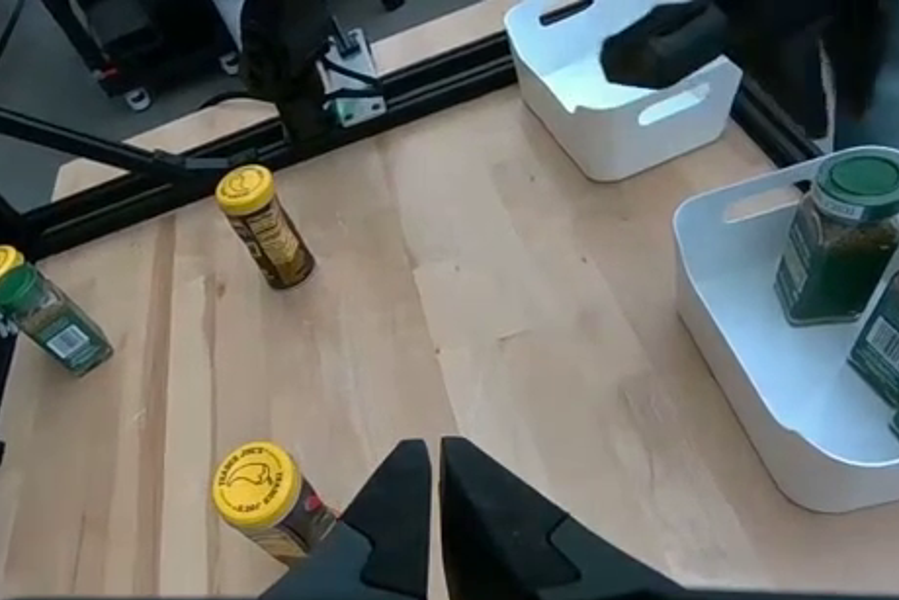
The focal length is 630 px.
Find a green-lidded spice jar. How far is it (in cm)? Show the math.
Location: (847, 231)
Endpoints: (798, 325), (884, 153)
Span in pixels = √((884 − 798)² + (325 − 153)²) = 192 px
True span ≈ 11.2 cm
Depth = focal length × true span ÷ span in pixels = 630 × 11.2 ÷ 192 = 36.8 cm
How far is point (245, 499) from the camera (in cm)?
34.4
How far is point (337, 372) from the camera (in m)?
0.51
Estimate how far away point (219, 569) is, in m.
0.44
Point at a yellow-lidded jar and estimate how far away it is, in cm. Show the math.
Location: (270, 505)
Endpoints: (241, 530), (300, 471)
Span in pixels = √((300 − 241)² + (530 − 471)²) = 83 px
True span ≈ 4.5 cm
Depth = focal length × true span ÷ span in pixels = 630 × 4.5 ÷ 83 = 34.2 cm
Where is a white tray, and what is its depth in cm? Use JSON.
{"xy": [812, 413], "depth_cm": 37.9}
